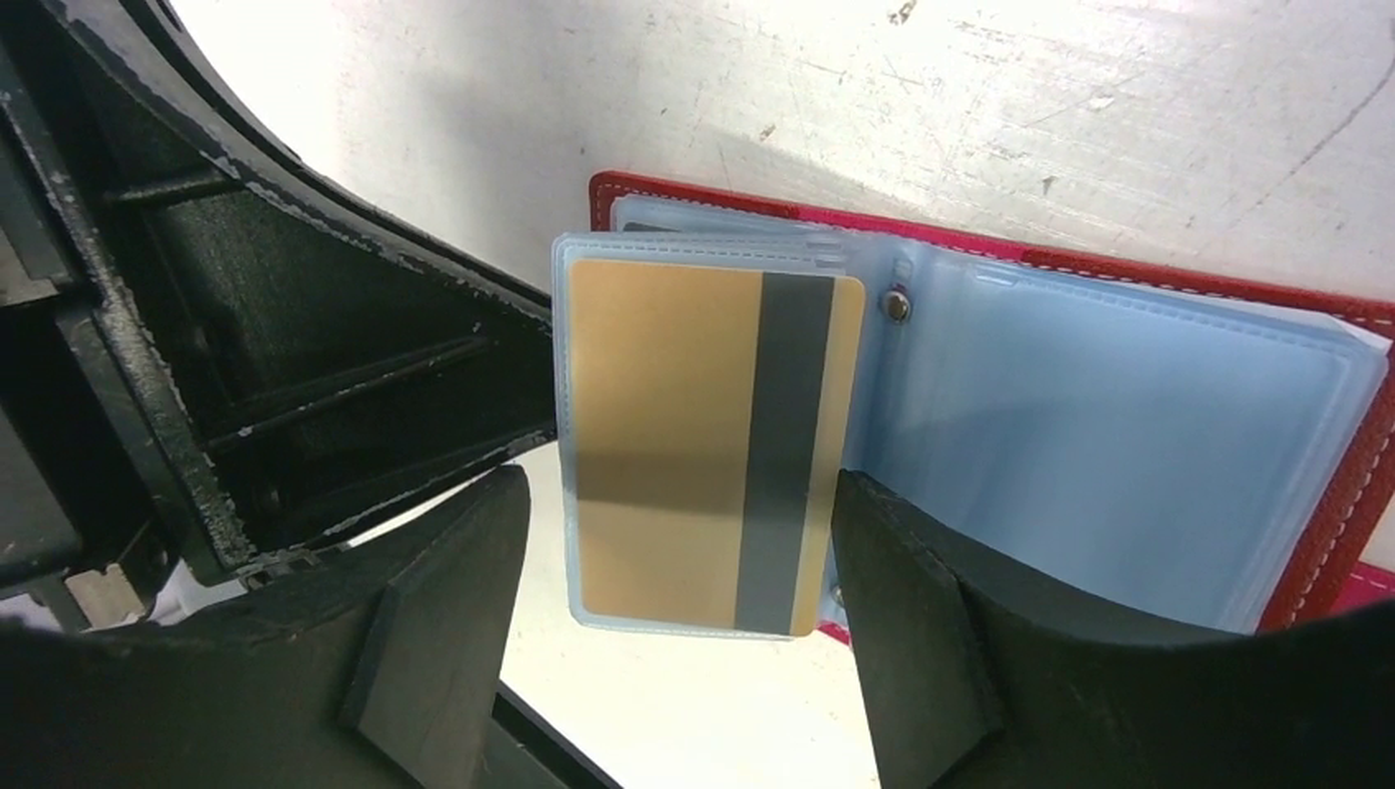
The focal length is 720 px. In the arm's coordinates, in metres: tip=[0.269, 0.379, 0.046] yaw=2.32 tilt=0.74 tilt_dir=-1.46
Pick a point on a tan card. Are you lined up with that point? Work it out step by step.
Tan card: pixel (658, 428)
Going straight down, the gripper lands at: (677, 480)
Gap right in the image: about 0.002 m
Gap up in the image: about 0.016 m
Image right, in the arm's axes = (cos(yaw), sin(yaw)) = (cos(2.32), sin(2.32)) = (-0.681, 0.732)
Image up, in the arm's axes = (-sin(yaw), cos(yaw)) = (-0.732, -0.681)
Move = gap right * image right + gap up * image up = 0.002 * (-0.681, 0.732) + 0.016 * (-0.732, -0.681) = (-0.013, -0.009) m
Goal = tip + move = (0.269, 0.379) + (-0.013, -0.009) = (0.256, 0.370) m
Distance to move = sqrt((-0.013)^2 + (-0.009)^2) = 0.016 m
Lined up (within 0.02 m)? 0.016 < 0.02, so yes
